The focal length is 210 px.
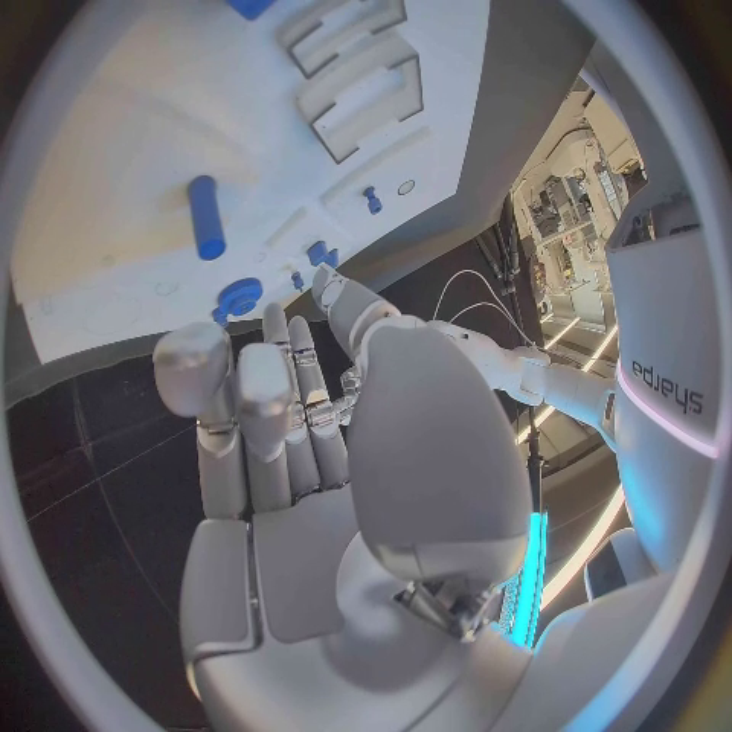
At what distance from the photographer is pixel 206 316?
23.7cm

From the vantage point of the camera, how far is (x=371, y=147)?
13.0cm

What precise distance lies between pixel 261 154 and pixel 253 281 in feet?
0.497

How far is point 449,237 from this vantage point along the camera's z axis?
1.568 ft

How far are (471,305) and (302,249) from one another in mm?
631

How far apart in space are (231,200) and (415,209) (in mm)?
249

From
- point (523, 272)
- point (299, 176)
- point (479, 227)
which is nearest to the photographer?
point (299, 176)

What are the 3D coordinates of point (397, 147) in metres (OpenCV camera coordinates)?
(0.034, -0.150, 0.137)

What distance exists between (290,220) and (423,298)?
0.601 metres

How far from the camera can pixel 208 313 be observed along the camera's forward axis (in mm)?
234

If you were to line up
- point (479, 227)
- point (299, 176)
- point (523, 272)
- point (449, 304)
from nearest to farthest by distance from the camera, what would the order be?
point (299, 176) → point (479, 227) → point (449, 304) → point (523, 272)

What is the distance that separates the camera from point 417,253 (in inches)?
19.89

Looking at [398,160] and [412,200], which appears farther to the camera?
[412,200]

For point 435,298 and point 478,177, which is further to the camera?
point 435,298

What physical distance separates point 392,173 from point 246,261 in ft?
0.556

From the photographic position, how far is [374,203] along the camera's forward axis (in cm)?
17.5

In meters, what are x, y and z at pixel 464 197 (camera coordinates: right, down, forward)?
(0.184, -0.232, 0.283)

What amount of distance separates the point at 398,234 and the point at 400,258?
0.494 ft

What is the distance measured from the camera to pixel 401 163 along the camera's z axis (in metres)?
0.160

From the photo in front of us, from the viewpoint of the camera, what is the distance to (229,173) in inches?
3.78

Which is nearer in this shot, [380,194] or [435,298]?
[380,194]

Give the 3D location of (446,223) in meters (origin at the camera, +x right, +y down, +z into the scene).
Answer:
(0.187, -0.241, 0.375)

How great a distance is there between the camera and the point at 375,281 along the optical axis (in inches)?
22.47
